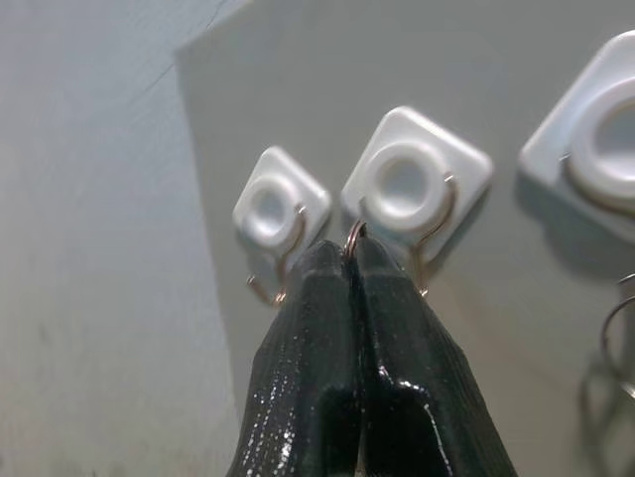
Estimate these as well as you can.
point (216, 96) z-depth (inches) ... 7.2
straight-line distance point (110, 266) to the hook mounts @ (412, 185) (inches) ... 8.6
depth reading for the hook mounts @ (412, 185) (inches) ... 4.9
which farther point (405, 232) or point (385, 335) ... point (405, 232)
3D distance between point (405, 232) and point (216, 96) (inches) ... 4.4
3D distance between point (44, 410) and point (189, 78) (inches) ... 13.5
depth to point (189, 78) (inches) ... 7.6
